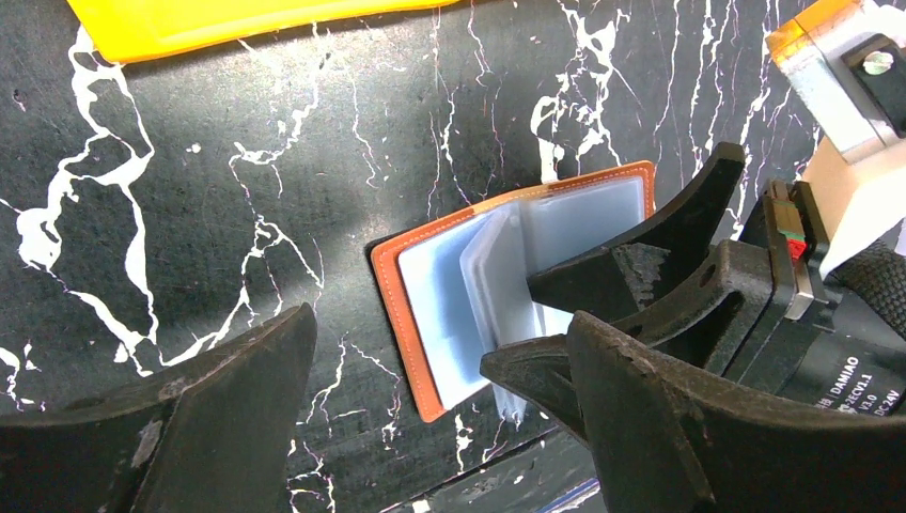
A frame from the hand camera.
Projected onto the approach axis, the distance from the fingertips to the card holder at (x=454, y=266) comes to 0.064 m.
